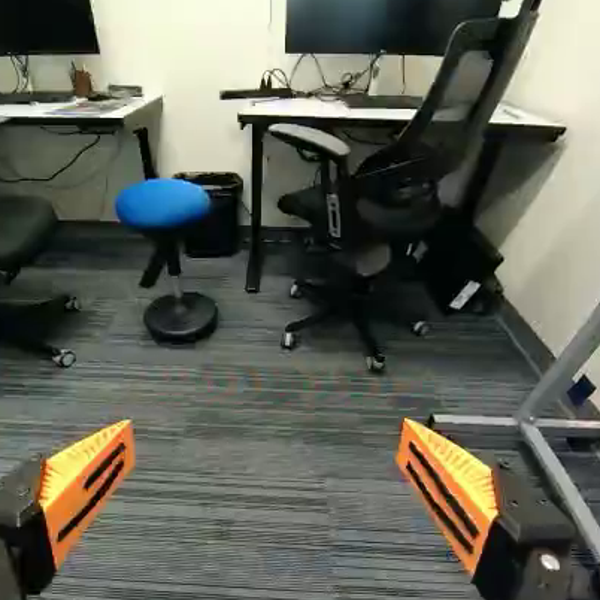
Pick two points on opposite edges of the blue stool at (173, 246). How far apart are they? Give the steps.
Actual size ≈ 61.8 cm
Opposite edges: (156, 179), (197, 340)
Apparent size = √((197 - 156)² + (340 - 179)²) = 166 px
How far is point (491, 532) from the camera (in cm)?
11.3
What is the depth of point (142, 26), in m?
1.610
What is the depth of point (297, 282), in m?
1.792
